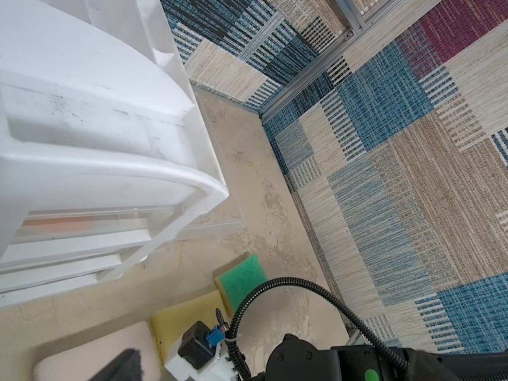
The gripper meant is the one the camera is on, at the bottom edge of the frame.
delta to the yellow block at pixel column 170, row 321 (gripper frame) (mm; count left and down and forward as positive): [152, 216, 214]
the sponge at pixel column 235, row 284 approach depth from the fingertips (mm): 330
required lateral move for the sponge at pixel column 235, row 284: left
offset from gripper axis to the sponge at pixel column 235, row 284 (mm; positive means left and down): [79, 254]
